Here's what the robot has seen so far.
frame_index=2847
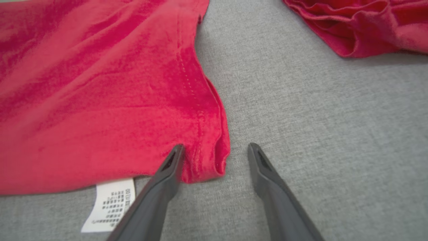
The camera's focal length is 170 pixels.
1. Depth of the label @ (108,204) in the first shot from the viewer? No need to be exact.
Depth: 9 cm.
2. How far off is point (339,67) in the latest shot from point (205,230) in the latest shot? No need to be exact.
13 cm
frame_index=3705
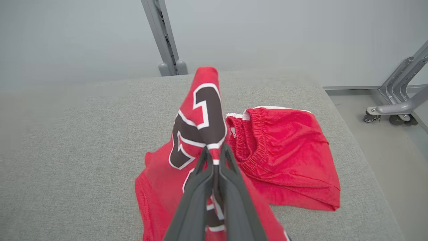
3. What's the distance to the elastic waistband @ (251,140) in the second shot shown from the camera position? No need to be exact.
Approximately 25 cm.
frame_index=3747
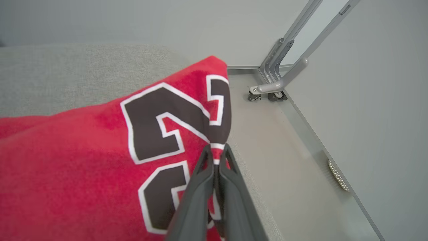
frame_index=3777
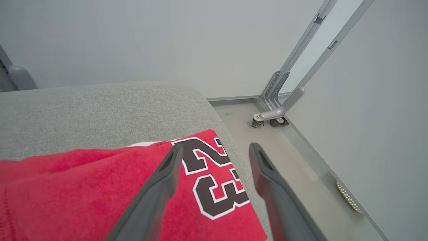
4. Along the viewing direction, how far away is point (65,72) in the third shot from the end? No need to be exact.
It's about 64 cm away.
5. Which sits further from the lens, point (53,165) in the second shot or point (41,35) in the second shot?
The more distant is point (41,35) in the second shot.
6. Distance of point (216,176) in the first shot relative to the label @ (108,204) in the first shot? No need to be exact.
~6 cm
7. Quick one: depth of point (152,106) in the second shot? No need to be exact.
34 cm from the camera.
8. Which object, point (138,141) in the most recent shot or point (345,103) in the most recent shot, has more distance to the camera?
Point (345,103) in the most recent shot is more distant.
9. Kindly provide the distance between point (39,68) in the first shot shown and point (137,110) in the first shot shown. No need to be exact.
Estimated: 12 cm.
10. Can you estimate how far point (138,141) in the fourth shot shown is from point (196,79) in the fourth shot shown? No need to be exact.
The distance is about 45 cm.
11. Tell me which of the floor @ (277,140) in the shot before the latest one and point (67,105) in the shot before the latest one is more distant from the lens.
The floor @ (277,140) in the shot before the latest one lies farther out.
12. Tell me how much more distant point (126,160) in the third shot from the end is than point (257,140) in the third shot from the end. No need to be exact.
Roughly 4 cm farther from the camera.
